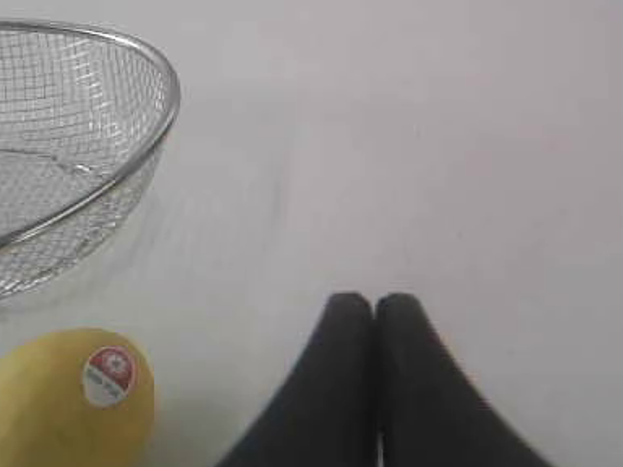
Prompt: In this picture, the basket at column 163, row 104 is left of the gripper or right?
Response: left

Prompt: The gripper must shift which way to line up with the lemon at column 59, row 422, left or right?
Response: left

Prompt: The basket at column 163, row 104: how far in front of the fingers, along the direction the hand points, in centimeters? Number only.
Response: 25.3

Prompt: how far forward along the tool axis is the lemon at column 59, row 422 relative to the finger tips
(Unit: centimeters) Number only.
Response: 10.2

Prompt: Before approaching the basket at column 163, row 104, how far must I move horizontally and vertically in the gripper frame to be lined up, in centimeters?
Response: left: 9.0, down: 3.9

